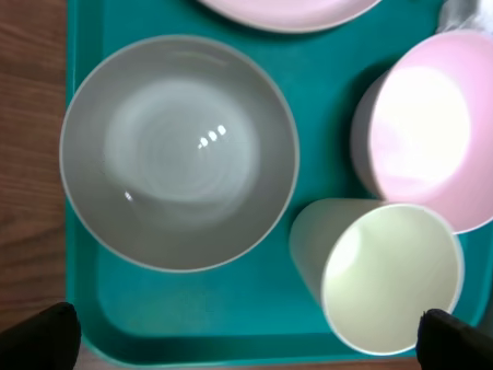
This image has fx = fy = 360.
Splitting the photo down the middle, which half would be safe to throw away if the part of the pale pink bowl at (447, 126) is needed, right or left? Left.
If you swept your gaze across the photo from one side edge to the other, which edge, right or left, should you start from to reach the pale pink bowl at (447, 126) as late as possible? Left.
